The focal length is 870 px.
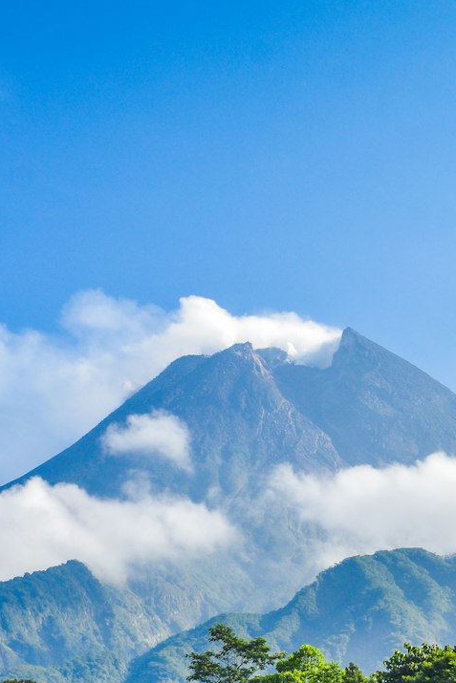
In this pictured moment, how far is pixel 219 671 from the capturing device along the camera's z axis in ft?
242

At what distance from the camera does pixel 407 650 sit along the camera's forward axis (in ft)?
220

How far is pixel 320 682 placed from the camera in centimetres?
5860

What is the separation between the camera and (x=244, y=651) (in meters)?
73.2
